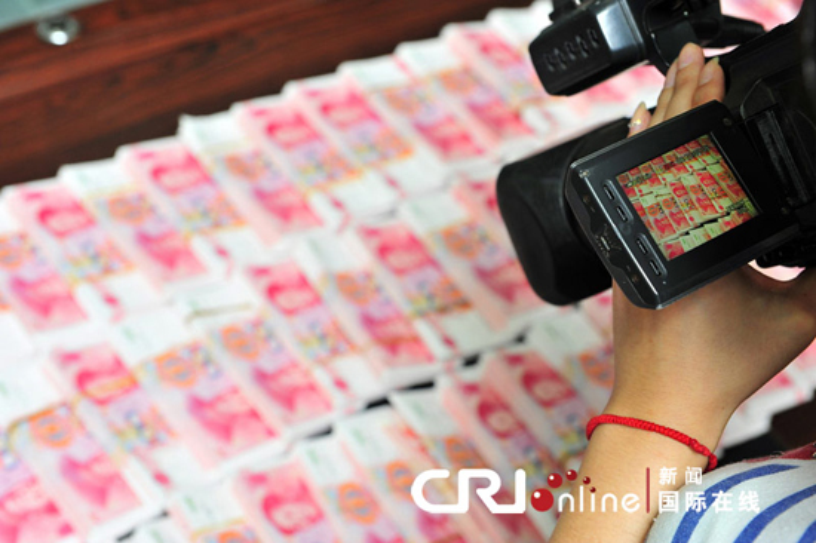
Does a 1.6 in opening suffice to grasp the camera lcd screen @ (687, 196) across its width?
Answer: no
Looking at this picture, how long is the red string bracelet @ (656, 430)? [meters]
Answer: about 0.059 m
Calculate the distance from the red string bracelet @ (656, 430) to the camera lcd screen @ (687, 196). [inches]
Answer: about 4.2 in
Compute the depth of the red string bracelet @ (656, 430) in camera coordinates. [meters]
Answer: about 0.633 m
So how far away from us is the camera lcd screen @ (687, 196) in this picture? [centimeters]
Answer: about 61.9 cm
